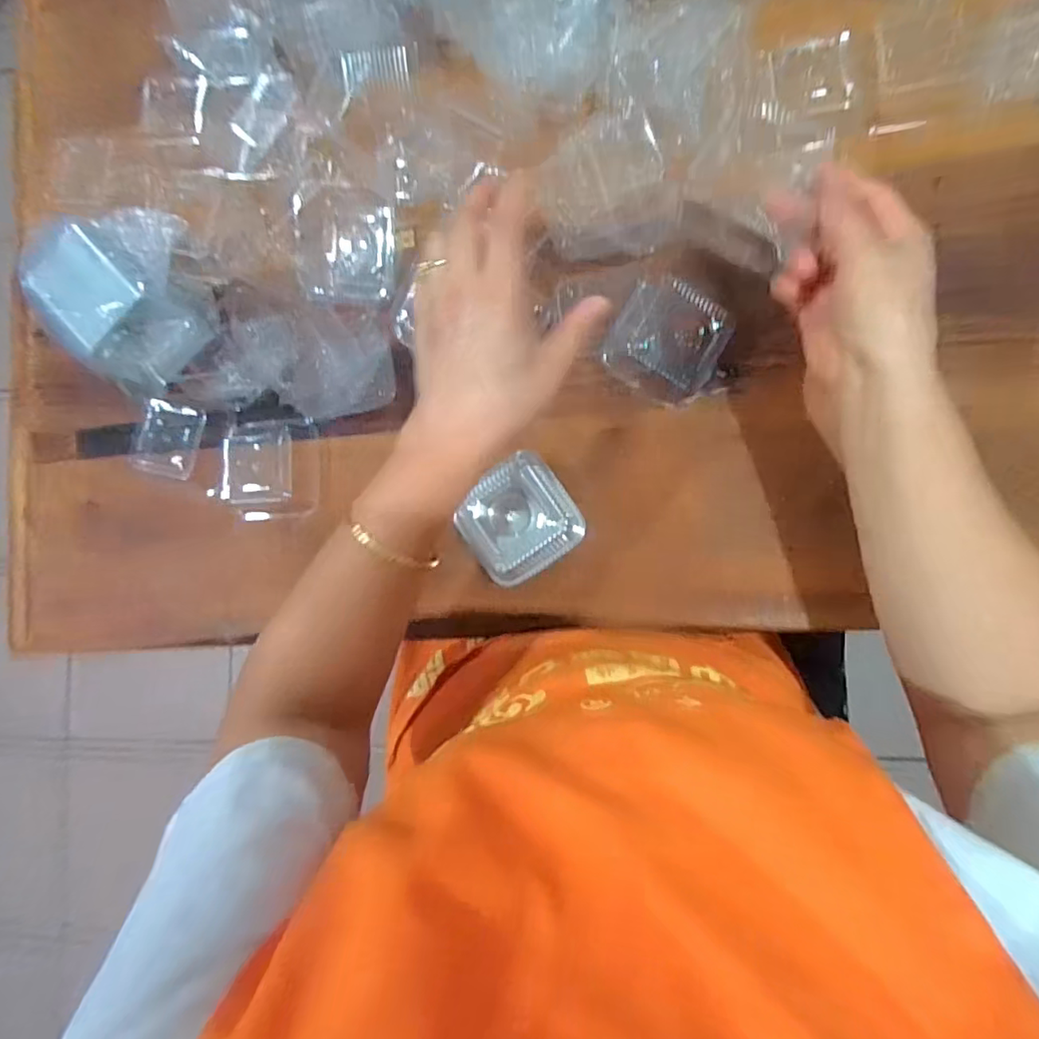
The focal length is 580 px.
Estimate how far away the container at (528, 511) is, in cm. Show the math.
Edges: (487, 472), (551, 566)
True size ≈ 8.9 cm
Apparent size = sqrt((551 - 487)^2 + (566 - 472)^2) = 114 px
Distance = focal length * true size / apparent size = 580 * 8.9 / 114 = 45.3 cm
